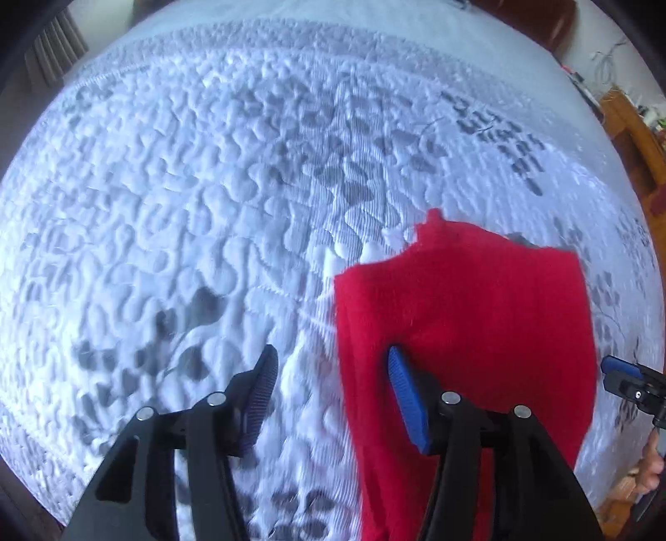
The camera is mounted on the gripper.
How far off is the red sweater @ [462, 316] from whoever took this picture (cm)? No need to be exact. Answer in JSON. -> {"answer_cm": 13}
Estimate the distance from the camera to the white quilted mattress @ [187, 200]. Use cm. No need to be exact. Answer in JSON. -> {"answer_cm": 15}
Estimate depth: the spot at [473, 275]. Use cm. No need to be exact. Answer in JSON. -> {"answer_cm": 14}
